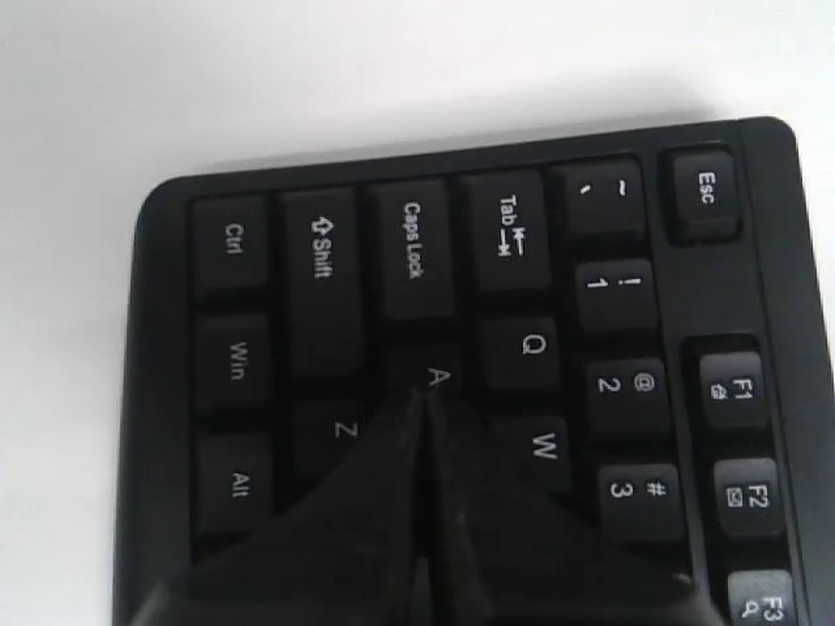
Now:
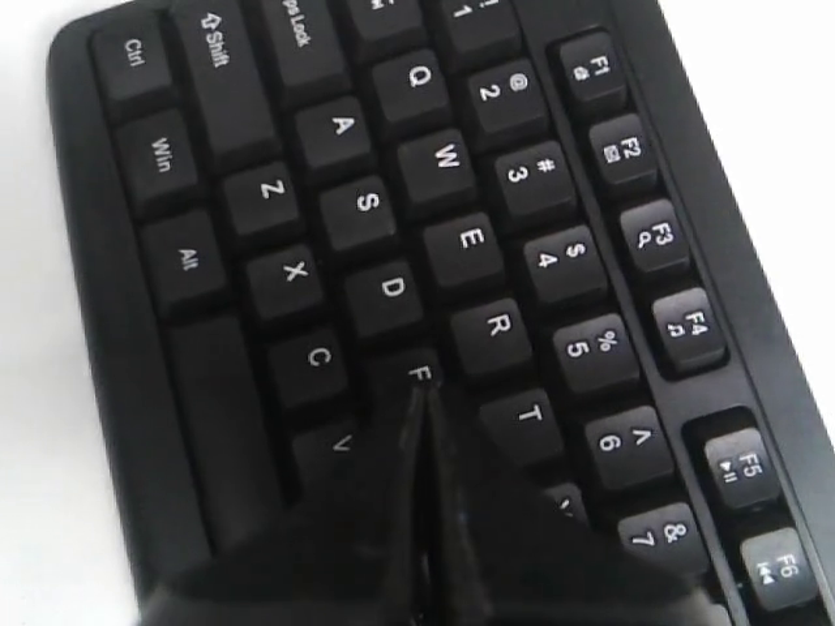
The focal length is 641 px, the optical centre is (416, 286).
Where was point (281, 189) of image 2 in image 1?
[353, 434]
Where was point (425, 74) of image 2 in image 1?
[540, 347]
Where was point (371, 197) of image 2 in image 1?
hidden
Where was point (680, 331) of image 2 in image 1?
out of view
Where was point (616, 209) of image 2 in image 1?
[721, 565]
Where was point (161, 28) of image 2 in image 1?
[268, 216]
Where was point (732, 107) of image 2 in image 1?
out of view
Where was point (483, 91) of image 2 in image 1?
[600, 385]
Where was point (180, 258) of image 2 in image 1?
[229, 480]
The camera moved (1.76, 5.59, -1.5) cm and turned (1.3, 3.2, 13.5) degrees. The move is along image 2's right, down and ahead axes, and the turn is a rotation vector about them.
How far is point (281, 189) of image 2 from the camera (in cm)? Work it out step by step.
Same point in image 1: (353, 434)
Lens distortion: small
With the camera's turn undone = (353, 434) rotated by (-1.3, -3.2, -13.5) degrees = (355, 465)
Shift in y = 465 - 189 = 276 px
Pixels from centre = 465 - 286 = 179 px
Depth = (focal length · move down - pixels from centre · move ahead) / shift = (641 · 5.59 - 179 · (-1.5)) / 276 = (3583.19 - (-268.5)) / 276 = 3851.69 / 276 = 14.0 cm
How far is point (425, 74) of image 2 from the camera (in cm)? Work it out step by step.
Same point in image 1: (540, 347)
Lens distortion: small
With the camera's turn undone = (540, 347) rotated by (-1.3, -3.2, -13.5) degrees = (516, 335)
Shift in y = 335 - 74 = 261 px
Pixels from centre = 335 - 286 = 49 px
Depth = (focal length · move down - pixels from centre · move ahead) / shift = (641 · 5.59 - 49 · (-1.5)) / 261 = (3583.19 - (-73.5)) / 261 = 3656.69 / 261 = 14.0 cm
